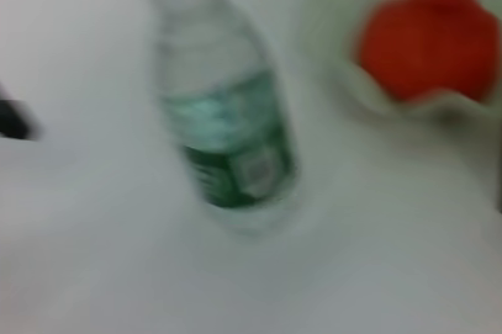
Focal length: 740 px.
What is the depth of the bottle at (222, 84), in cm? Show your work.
True size ≈ 5.7 cm
Opposite edges: (158, 102), (273, 70)
Size in pixels = sqrt((273 - 158)^2 + (102 - 70)^2) = 119 px
Distance = focal length * true size / size in pixels = 740 * 5.7 / 119 = 35.4 cm
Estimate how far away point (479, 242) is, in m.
0.396
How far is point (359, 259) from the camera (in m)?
0.400
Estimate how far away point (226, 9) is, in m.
0.333
